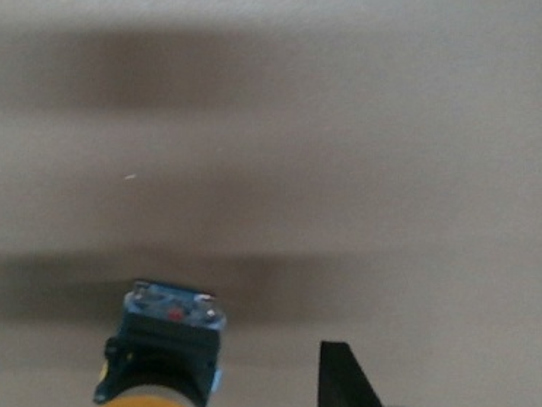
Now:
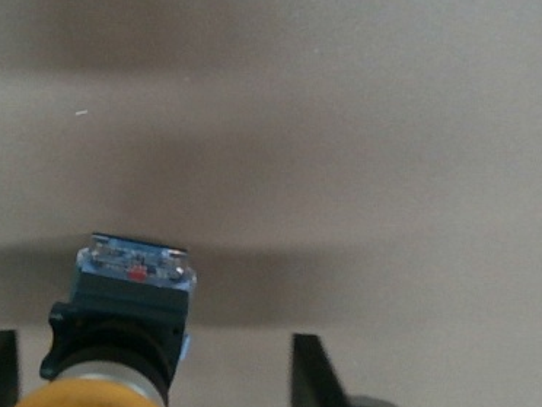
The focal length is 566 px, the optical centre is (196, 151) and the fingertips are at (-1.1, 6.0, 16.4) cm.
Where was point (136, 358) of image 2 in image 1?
[179, 383]
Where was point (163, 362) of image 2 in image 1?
[200, 389]
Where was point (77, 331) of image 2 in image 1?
[129, 362]
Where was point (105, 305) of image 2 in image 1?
[150, 341]
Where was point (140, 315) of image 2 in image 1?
[179, 350]
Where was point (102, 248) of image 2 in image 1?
[145, 292]
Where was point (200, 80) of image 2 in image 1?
[220, 125]
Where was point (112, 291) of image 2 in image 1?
[155, 329]
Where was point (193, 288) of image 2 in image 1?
[222, 327]
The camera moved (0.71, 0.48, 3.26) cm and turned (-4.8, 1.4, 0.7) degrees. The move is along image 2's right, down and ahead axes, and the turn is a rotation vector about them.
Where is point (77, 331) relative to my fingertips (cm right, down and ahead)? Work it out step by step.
Same point in image 1: (129, 362)
Lens distortion: small
Corrected for the turn = (129, 362) rotated by (4.8, -1.4, -0.7) degrees = (119, 311)
Disparity in x = 119 - 77 = 42 px
Pixels from centre = 119 - 196 = -77 px
Depth = (focal length · move right - pixels from centre · move ahead) / disparity = (566 · 0.71 - (-77) · 3.26) / 42 = (401.86 - (-251.02)) / 42 = 652.88 / 42 = 15.5 cm
Right of the camera = (x - centre x) · depth / focal length = (77 - 196) · 15.5 / 566 = -3.3 cm
Down from the camera = (y - centre y) · depth / focal length = (331 - 151) · 15.5 / 566 = 4.9 cm
Offset = (right, down, depth) - fingertips = (-3.3, 4.9, 15.5) - (-1.1, 6.0, 16.4) = (-2.2, -1.1, -0.9) cm
Between the fingers? maybe
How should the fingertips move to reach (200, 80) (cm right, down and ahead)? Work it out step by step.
Same point in image 1: (220, 125)
Lens distortion: small
Corrected for the turn = (220, 125) rotated by (4.8, -1.4, -0.7) degrees = (206, 77)
Disparity in x = 206 - 200 = 6 px, too small to triangulate
Estimated depth ≈ 17.1 cm
Right of the camera = (x - centre x) · depth / focal length = (200 - 196) · 17.1 / 566 = 0.1 cm
Down from the camera = (y - centre y) · depth / focal length = (80 - 151) · 17.1 / 566 = -2.1 cm
Offset = (right, down, depth) - fingertips = (0.1, -2.1, 17.1) - (-1.1, 6.0, 16.4) = (1.2, -8.1, 0.7) cm
Between the fingers? no
